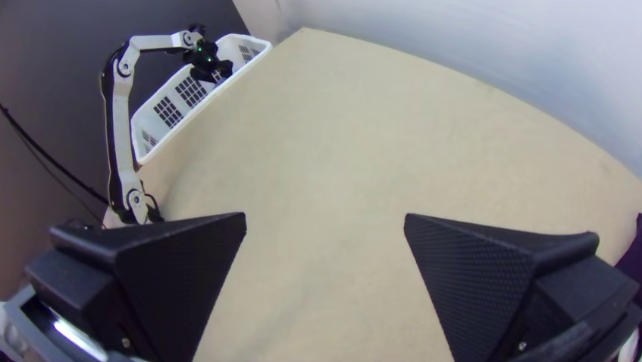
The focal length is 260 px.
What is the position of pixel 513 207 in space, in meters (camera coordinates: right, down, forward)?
(0.276, 0.046, 0.300)

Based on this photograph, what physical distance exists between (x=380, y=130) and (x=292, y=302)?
314mm

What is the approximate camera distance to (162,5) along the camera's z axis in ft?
3.418

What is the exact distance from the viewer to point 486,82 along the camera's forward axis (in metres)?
0.531

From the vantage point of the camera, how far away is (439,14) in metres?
0.488

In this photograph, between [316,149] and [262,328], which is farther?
[316,149]

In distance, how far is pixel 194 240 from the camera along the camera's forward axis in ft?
0.234

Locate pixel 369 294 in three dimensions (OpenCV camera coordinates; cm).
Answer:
(6.2, 15.0, 31.7)

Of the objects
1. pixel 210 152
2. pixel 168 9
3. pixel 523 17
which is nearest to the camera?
pixel 523 17

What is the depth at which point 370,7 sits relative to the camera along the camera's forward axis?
0.638 metres

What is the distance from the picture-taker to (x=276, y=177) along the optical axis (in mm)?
460

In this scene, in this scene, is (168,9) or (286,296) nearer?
(286,296)

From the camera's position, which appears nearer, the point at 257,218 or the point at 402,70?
the point at 257,218

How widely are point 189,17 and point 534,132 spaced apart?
169.7 centimetres

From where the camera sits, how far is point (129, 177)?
40.3 cm

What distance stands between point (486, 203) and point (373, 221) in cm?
17.1

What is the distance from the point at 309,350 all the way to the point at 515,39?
0.683 metres

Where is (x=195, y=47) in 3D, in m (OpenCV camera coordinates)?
(-0.366, -0.372, 0.612)

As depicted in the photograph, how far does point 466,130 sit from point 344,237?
27.0 centimetres

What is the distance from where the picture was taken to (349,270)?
341mm

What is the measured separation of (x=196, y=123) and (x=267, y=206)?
1.235 feet

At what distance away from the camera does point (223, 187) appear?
1.600 feet

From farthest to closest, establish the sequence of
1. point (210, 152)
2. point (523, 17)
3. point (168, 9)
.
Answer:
1. point (168, 9)
2. point (210, 152)
3. point (523, 17)
